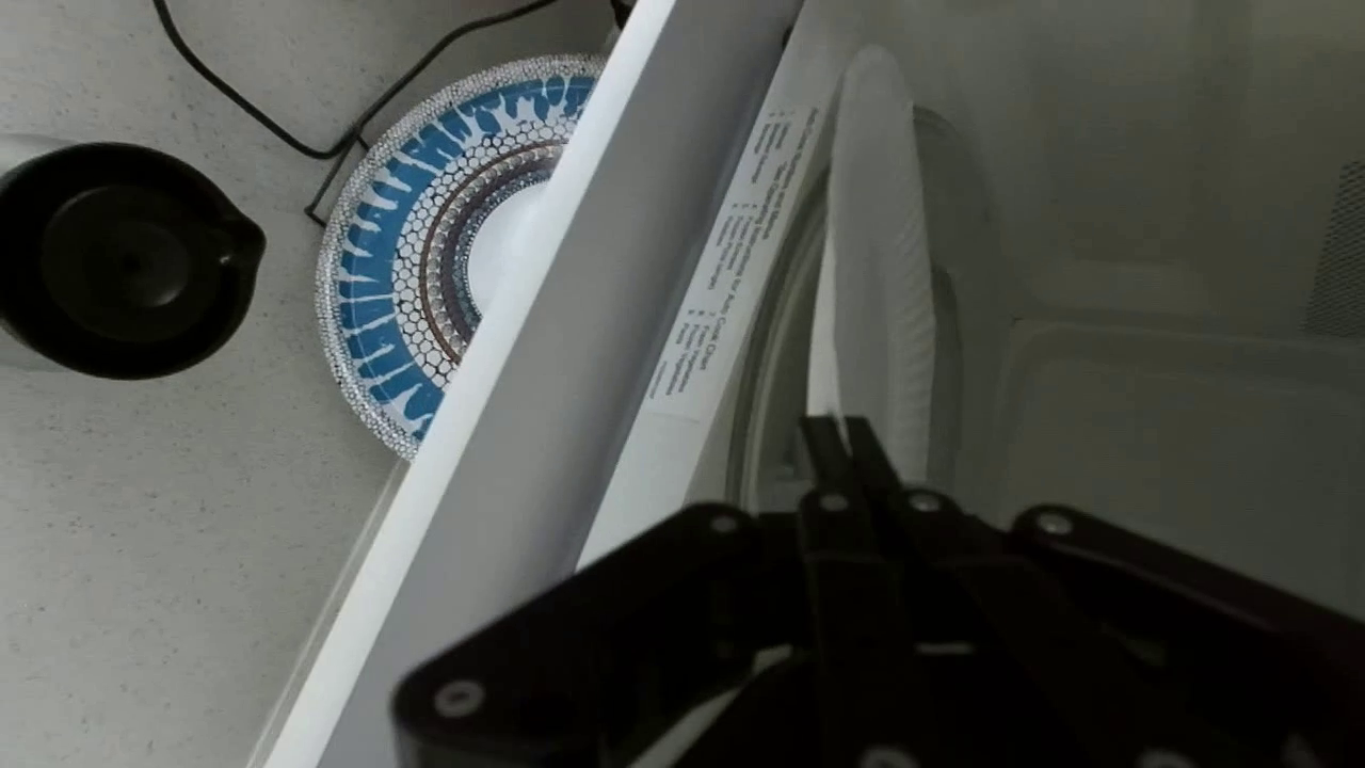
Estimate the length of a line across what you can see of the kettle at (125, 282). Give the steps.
Real size ≈ 12.9 cm
Opposite edges: (118, 377), (136, 146)
Size in pixels = sqrt((136 - 118)^2 + (377 - 146)^2) = 232 px
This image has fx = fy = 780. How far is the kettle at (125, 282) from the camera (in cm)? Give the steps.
Depth = focal length * real size / size in pixels = 780 * 12.9 / 232 = 43.4 cm
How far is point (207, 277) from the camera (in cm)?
47.1
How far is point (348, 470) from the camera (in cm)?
75.4
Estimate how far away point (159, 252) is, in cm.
44.8
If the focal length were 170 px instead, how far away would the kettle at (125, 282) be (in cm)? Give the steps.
Depth = focal length * real size / size in pixels = 170 * 12.9 / 232 = 9.5 cm
